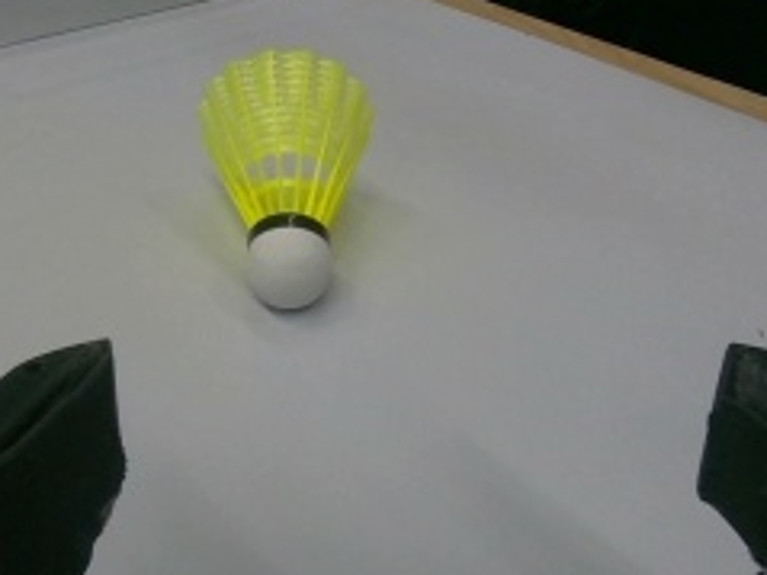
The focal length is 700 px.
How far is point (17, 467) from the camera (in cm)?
6.6
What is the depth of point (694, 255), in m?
0.267
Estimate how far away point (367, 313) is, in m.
0.230
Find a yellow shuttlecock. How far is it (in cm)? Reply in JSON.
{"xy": [287, 110], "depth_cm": 23.5}
